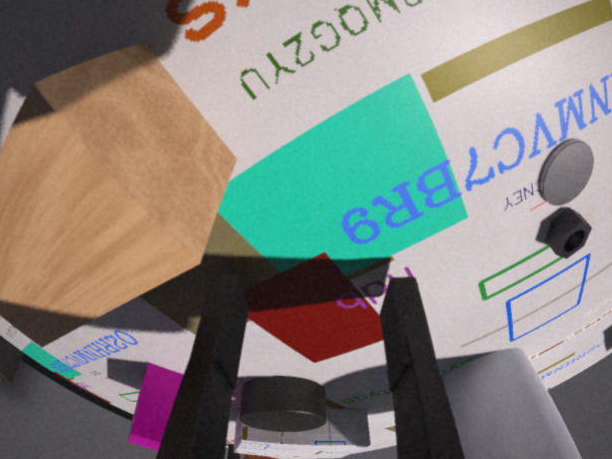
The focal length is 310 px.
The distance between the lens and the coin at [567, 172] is 7.1 centimetres.
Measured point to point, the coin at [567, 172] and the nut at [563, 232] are 2.2 centimetres apart.
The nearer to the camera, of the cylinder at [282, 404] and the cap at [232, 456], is the cylinder.
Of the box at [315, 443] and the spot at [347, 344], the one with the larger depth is the box at [315, 443].
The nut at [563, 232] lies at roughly 8.0 centimetres from the camera.
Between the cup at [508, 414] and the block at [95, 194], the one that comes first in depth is the block.
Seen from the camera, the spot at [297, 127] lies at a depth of 6.8 centimetres.
